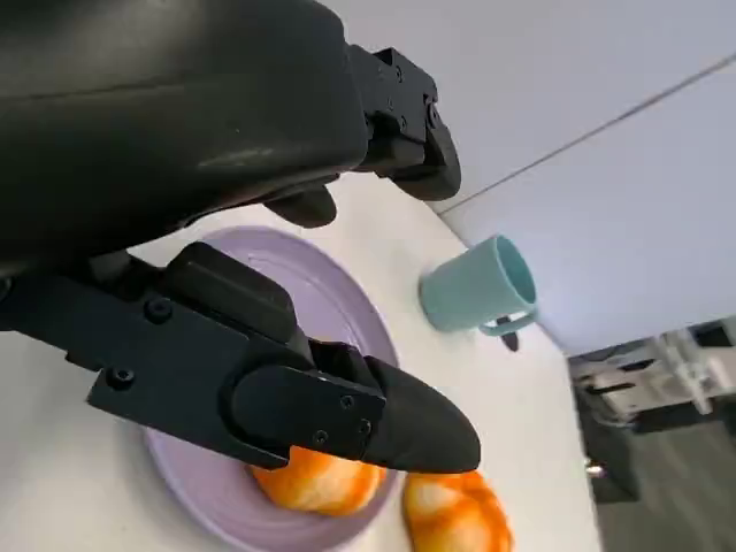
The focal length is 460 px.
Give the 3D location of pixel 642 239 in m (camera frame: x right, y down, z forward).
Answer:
(0.345, -0.049, 0.579)

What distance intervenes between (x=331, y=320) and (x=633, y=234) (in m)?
0.43

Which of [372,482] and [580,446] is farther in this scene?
[580,446]

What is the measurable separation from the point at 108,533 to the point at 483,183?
20.06 inches

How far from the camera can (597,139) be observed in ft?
1.61

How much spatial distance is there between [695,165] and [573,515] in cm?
44.4

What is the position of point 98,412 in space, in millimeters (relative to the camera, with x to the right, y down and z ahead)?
(-134, 66, 218)

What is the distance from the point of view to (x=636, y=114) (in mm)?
462

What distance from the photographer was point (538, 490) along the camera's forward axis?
0.52 meters

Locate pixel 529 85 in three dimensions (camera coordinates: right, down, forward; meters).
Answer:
(0.161, -0.200, 0.467)

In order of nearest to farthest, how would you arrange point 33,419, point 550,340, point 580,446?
point 33,419
point 580,446
point 550,340

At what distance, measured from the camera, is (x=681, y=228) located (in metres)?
0.55

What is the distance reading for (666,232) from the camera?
22.14 inches

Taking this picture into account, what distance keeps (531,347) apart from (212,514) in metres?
0.57

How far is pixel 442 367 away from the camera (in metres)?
0.48

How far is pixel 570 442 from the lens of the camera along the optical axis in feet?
2.18

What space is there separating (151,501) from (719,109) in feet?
1.87

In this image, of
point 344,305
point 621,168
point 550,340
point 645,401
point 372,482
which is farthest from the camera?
point 645,401

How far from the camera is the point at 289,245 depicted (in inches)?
13.48

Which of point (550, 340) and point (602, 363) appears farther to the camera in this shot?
point (602, 363)

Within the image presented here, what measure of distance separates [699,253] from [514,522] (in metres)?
0.41

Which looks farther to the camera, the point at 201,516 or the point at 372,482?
the point at 372,482

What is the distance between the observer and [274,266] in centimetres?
33.5
